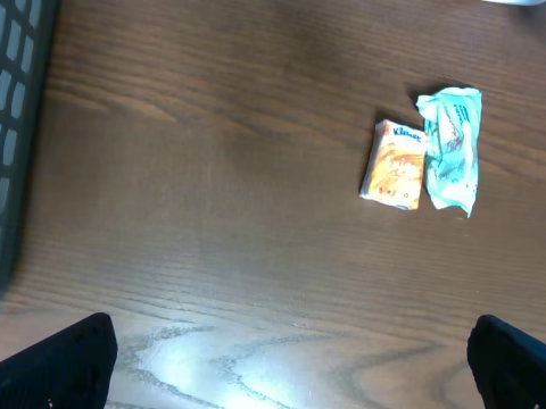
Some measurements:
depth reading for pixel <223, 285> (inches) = 13.5
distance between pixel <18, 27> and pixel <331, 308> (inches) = 13.3
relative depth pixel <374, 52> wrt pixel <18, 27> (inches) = 3.7
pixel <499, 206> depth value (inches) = 14.6
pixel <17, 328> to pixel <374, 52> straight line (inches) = 16.4
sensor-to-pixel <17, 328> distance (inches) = 12.8
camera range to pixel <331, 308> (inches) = 13.8
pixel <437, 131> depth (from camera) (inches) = 13.4
